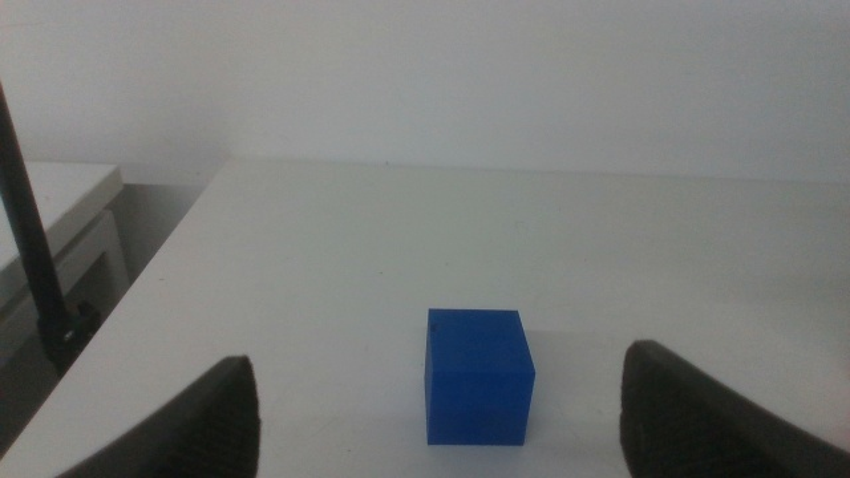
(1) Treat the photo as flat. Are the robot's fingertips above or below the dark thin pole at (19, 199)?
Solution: In the photo, the robot's fingertips are below the dark thin pole at (19, 199).
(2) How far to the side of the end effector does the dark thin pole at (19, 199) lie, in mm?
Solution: 283mm left to line up with the dark thin pole at (19, 199).
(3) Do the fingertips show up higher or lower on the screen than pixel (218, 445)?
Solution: In the 2D image, the fingertips appear higher than pixel (218, 445).
